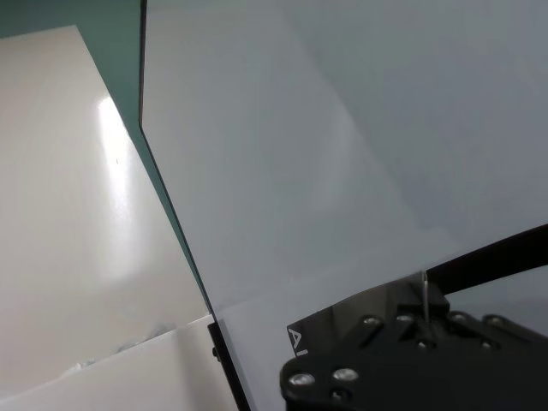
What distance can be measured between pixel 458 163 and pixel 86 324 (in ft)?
3.688

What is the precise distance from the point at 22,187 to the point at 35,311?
351 mm

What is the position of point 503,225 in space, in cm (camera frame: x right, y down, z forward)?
(9.7, 0.6, 22.8)

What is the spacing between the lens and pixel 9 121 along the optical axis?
1456 mm

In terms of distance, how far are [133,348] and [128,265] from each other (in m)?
0.268

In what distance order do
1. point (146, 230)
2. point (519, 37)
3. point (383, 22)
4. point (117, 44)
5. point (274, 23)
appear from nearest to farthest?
point (519, 37) < point (383, 22) < point (274, 23) < point (146, 230) < point (117, 44)

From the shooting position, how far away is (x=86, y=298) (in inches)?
48.29

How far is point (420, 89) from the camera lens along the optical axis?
0.249 meters

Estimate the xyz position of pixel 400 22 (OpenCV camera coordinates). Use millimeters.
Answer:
(57, -91, 250)

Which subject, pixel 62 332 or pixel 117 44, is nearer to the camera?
pixel 62 332

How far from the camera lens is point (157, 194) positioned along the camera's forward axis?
140.8cm

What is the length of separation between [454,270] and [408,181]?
5.2 cm

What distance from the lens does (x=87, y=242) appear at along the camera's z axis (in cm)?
130.0

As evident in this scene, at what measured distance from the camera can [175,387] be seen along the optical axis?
1037mm

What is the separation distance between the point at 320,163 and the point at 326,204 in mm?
31

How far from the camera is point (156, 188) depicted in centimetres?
141.3

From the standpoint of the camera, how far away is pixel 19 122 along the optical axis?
1.458 m

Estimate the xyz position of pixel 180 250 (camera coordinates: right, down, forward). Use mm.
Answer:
(-259, 97, 1327)

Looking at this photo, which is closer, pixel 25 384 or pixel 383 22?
pixel 383 22

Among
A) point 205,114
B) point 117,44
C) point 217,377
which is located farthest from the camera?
point 117,44

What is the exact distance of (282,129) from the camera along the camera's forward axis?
16.19 inches

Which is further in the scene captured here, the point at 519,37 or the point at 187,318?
the point at 187,318

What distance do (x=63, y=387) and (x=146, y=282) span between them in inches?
12.17
